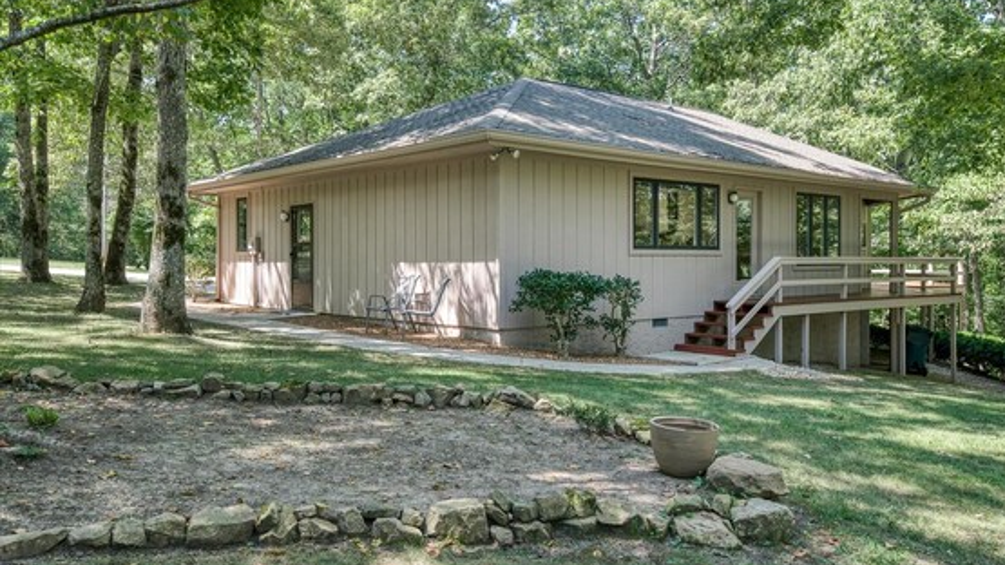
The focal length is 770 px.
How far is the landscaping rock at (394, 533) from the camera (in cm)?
318.2
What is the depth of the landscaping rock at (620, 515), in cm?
348.4
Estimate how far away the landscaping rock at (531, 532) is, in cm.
334.6
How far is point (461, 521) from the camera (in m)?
3.258
